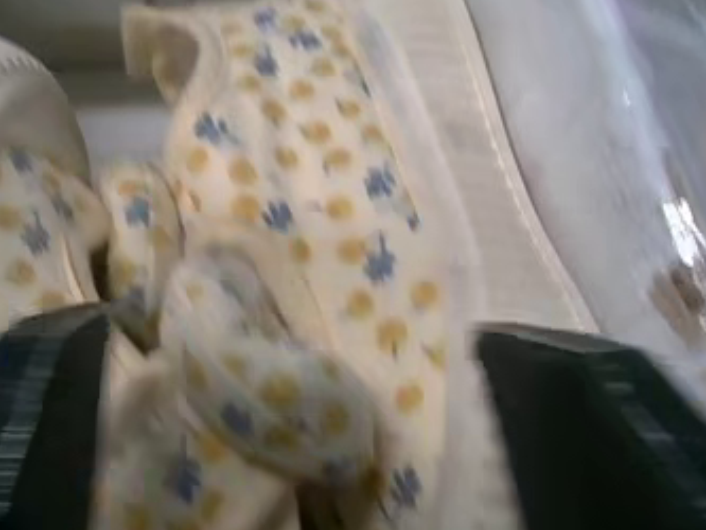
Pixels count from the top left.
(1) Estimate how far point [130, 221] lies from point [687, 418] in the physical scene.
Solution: 9.6 centimeters
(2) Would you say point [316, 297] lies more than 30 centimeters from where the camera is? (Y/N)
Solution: N
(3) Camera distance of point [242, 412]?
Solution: 11.0 centimeters
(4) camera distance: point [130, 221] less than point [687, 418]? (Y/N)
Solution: N
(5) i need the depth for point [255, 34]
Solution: 17.2 centimeters
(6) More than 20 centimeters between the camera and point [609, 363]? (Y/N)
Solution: N
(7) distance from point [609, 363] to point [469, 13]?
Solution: 10.9 centimeters
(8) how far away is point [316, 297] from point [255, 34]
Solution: 6.5 centimeters
